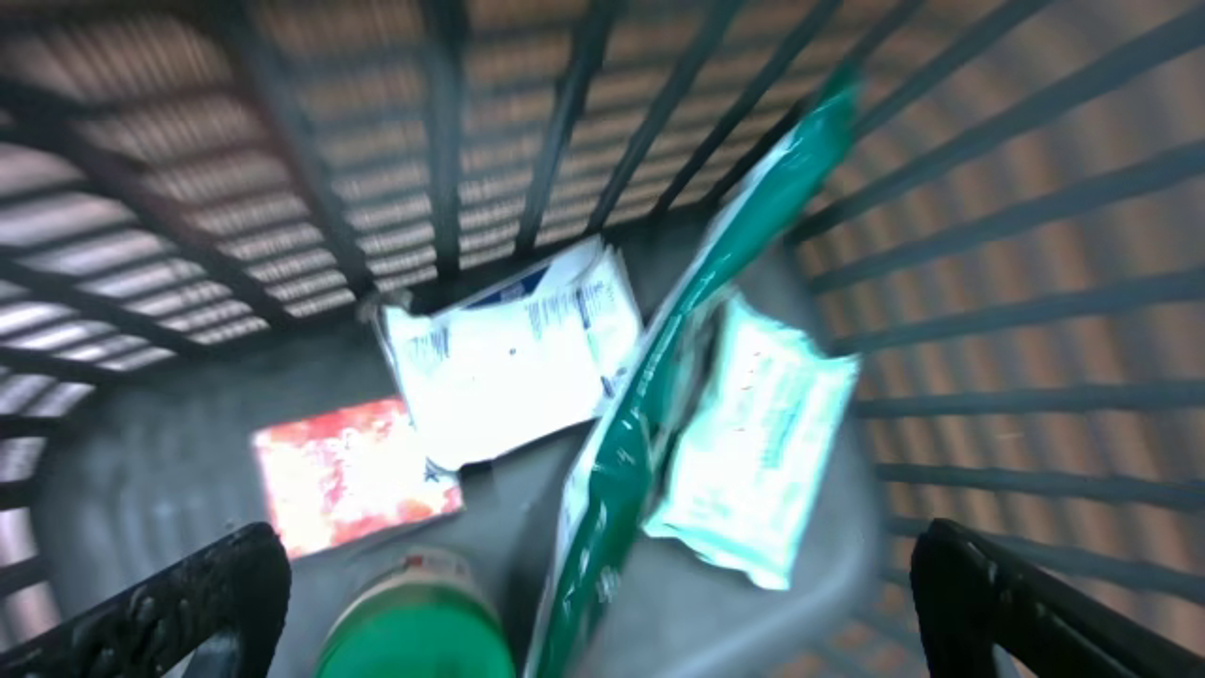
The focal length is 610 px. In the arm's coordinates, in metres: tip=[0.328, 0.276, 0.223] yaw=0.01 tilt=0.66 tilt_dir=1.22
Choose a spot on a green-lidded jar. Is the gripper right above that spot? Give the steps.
Green-lidded jar: pixel (417, 629)
Going straight down, the gripper lands at: (487, 474)
Gap right in the image: about -0.028 m
Gap up in the image: about -0.044 m
Image right, in the arm's axes = (cos(yaw), sin(yaw)) = (cos(0.01), sin(0.01)) = (1.000, 0.010)
Image up, in the arm's axes = (-sin(yaw), cos(yaw)) = (-0.010, 1.000)
Move = gap right * image right + gap up * image up = -0.028 * (1.000, 0.010) + (-0.044) * (-0.010, 1.000) = (-0.028, -0.044) m
New position = tip + move = (0.328, 0.276) + (-0.028, -0.044) = (0.300, 0.232) m
Distance to move = sqrt((-0.028)^2 + (-0.044)^2) = 0.052 m
Lined up (within 0.02 m)? 0.052 >= 0.02, so no
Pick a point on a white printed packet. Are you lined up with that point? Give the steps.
White printed packet: pixel (750, 454)
Going straight down, the gripper lands at: (487, 474)
Gap right in the image: about 0.123 m
Gap up in the image: about 0.011 m
Image right, in the arm's axes = (cos(yaw), sin(yaw)) = (cos(0.01), sin(0.01)) = (1.000, 0.010)
Image up, in the arm's axes = (-sin(yaw), cos(yaw)) = (-0.010, 1.000)
Move = gap right * image right + gap up * image up = 0.123 * (1.000, 0.010) + 0.011 * (-0.010, 1.000) = (0.123, 0.012) m
New position = tip + move = (0.328, 0.276) + (0.123, 0.012) = (0.451, 0.288) m
Distance to move = sqrt(0.123^2 + 0.012^2) = 0.124 m
Lined up (within 0.02 m)? 0.124 >= 0.02, so no
